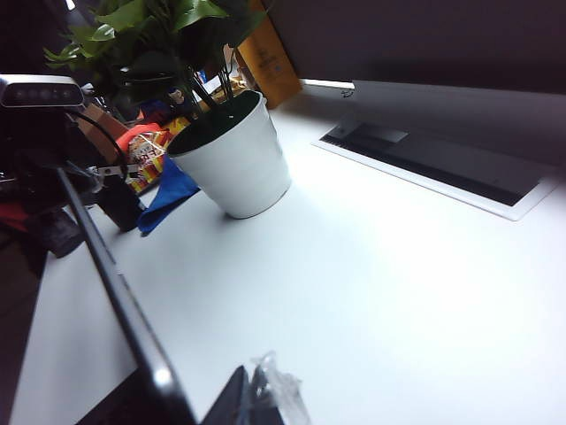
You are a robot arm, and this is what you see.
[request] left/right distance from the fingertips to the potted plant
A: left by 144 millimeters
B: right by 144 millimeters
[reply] A
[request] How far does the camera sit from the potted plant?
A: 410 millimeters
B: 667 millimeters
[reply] A
